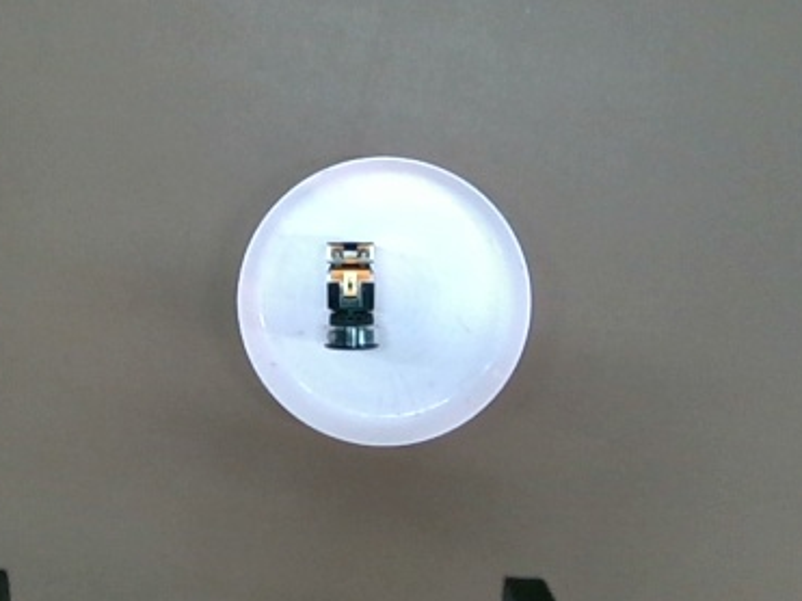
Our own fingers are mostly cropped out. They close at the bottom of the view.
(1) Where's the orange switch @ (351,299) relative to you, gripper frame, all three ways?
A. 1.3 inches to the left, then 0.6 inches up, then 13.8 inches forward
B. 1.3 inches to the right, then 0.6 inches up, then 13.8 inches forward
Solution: B
